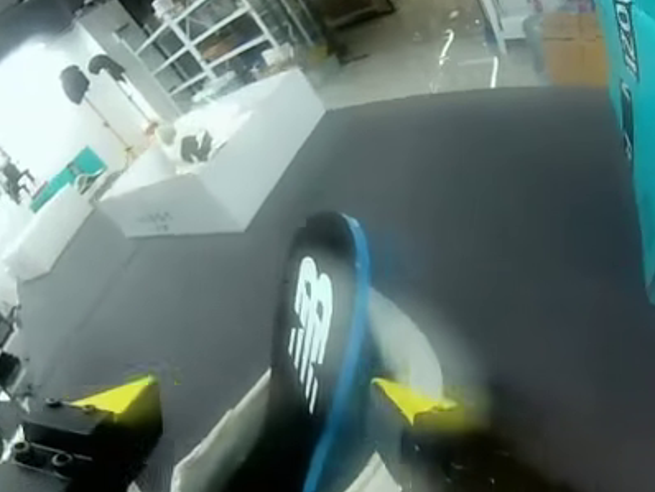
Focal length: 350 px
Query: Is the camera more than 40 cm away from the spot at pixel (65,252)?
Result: yes
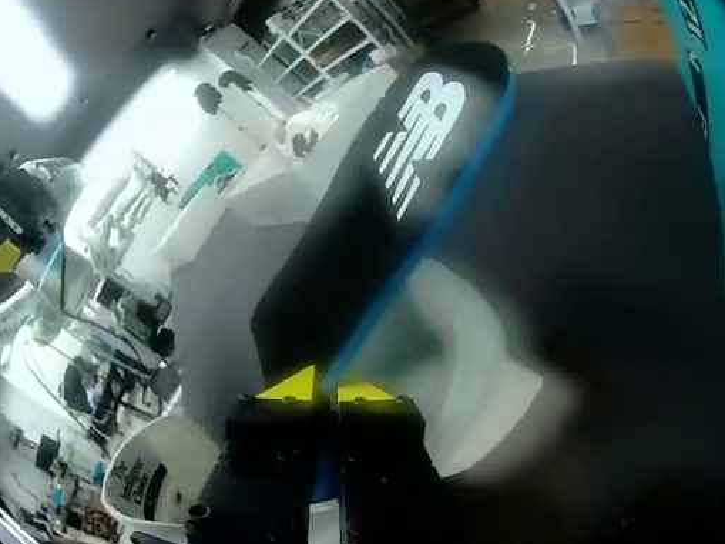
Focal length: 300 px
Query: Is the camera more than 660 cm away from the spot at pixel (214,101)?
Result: no
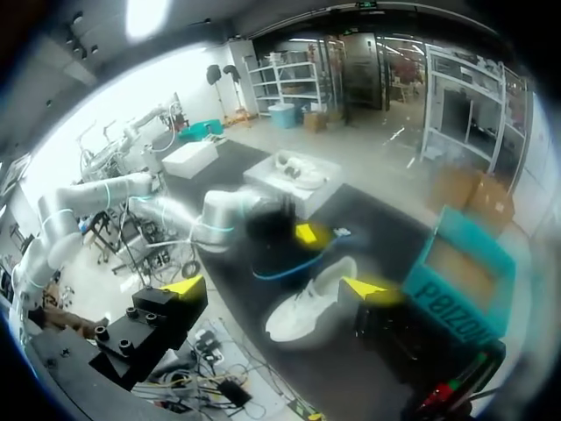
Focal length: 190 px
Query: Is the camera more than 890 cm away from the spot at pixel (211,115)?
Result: no
